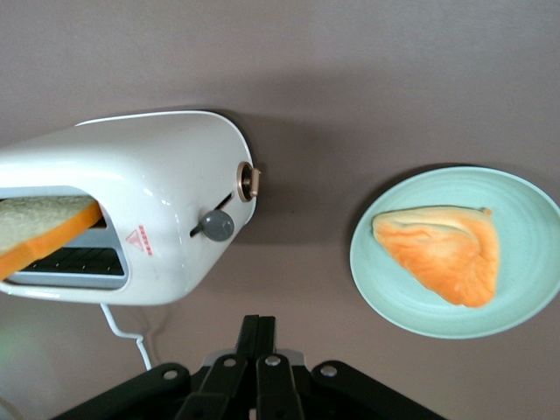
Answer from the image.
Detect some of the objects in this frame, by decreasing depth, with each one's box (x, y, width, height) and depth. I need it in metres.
light blue plate: [350, 167, 210, 172], 0.314 m
triangular bread pastry: [373, 206, 127, 101], 0.304 m
white toaster: [0, 111, 259, 194], 0.227 m
bread slice: [0, 196, 102, 84], 0.222 m

